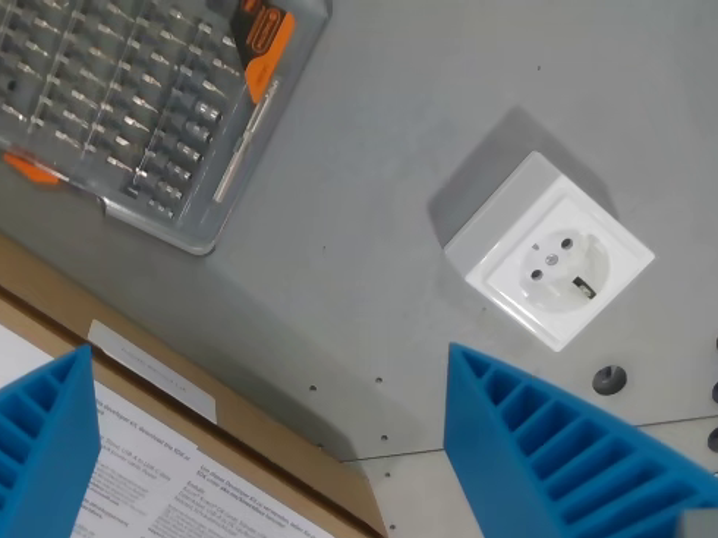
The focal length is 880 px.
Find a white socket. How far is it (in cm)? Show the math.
Position in the image: (541, 249)
Edge pixels: (487, 201), (604, 307)
Apparent size = sqrt((604 - 487)^2 + (307 - 201)^2) = 158 px
True size ≈ 7.4 cm
Distance from the camera = focal length * true size / apparent size = 880 * 7.4 / 158 = 41.2 cm
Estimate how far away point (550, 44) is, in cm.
40.5
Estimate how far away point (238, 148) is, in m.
0.403
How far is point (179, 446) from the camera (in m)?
0.425
